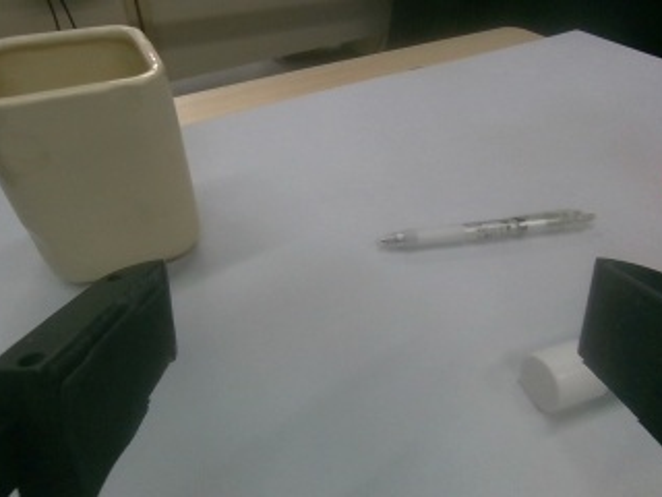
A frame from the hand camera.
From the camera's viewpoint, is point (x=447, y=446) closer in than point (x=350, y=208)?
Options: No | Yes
Yes
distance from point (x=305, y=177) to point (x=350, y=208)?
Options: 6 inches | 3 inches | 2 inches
2 inches
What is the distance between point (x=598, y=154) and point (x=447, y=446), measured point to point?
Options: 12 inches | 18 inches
12 inches
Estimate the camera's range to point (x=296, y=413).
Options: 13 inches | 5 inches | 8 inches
8 inches
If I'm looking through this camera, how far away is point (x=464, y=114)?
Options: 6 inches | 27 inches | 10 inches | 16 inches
16 inches
